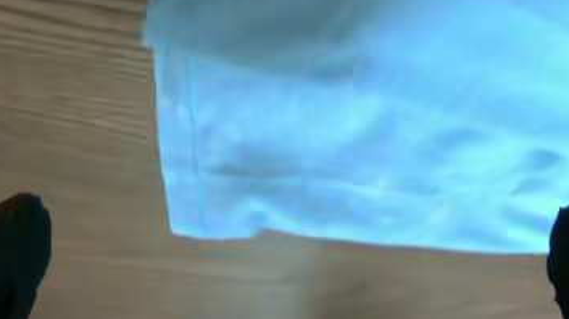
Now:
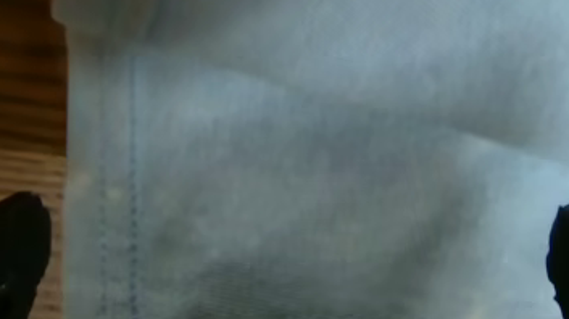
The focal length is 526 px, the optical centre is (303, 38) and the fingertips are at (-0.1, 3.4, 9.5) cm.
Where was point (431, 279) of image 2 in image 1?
[357, 161]
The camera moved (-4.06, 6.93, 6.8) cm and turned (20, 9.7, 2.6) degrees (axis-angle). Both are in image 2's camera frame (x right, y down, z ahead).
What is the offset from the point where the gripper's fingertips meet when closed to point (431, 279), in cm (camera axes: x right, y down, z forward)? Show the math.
In image 1: (357, 161)
Lens distortion: small
With the camera's turn undone = (357, 161) rotated by (-20, -9.7, -2.6) degrees = (279, 380)
Disparity in x = 279 − 431 = -152 px
Pixels from centre = 279 − 303 = -24 px
Depth = (focal length × move right − pixels from centre × move ahead) / disparity = (526 × (-4.06) − (-24) × 6.8) / (-152) = (-2135.56 − (-163.2)) / (-152) = -1972.36 / (-152) = 13.0 cm
Right of the camera = (x − centre x) × depth / focal length = (431 − 303) × 13.0 / 526 = 3.2 cm
Down from the camera = (y − centre y) × depth / focal length = (279 − 38) × 13.0 / 526 = 6.0 cm
From the fingertips = (right, down, depth) − fingertips = (3.2, 6.0, 13.0) − (-0.1, 3.4, 9.5) = (3.3, 2.6, 3.5) cm
If I closed now, would that point be between the fingertips? no
